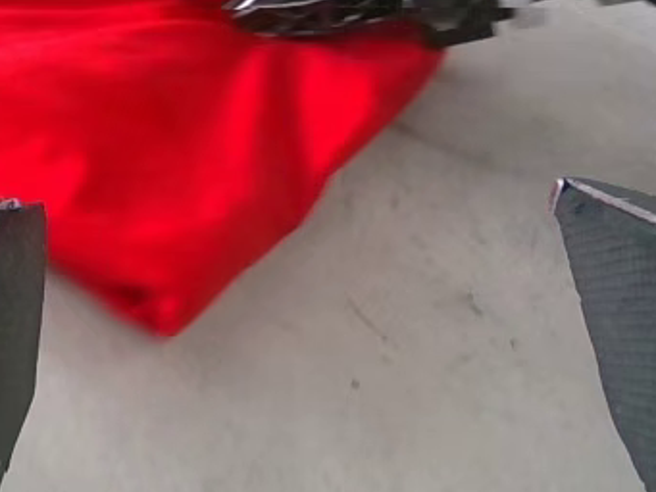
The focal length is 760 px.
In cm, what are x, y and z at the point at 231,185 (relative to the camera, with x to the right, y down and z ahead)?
(-2.7, -1.7, 21.5)

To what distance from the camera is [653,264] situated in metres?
0.081

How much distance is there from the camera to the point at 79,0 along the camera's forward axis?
256mm

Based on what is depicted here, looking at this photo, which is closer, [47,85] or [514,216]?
[47,85]

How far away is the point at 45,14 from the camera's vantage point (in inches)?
9.70

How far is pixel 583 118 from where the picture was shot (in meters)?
0.321

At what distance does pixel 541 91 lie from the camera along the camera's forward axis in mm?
326

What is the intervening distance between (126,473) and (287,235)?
0.087m

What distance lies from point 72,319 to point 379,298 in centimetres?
8.6

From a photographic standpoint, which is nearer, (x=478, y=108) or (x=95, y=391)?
(x=95, y=391)

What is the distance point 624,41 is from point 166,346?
0.299 metres

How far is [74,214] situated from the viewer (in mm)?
183

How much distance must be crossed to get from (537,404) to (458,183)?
8.4cm

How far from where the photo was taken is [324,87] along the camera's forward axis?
0.263 m

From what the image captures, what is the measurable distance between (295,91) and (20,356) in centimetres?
18.7

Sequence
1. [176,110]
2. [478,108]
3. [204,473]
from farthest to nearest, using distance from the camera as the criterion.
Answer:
[478,108] > [176,110] > [204,473]

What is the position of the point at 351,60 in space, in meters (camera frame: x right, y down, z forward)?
(0.009, -0.069, 0.279)

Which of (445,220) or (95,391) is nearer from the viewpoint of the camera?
(95,391)

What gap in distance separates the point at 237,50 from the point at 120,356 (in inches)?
5.06

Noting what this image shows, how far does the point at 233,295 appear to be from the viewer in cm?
20.4

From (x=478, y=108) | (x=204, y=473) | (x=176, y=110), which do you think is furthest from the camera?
(x=478, y=108)

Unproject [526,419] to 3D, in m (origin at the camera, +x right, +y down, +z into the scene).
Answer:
(0.050, 0.044, 0.206)

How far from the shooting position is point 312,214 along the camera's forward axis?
23.4 centimetres
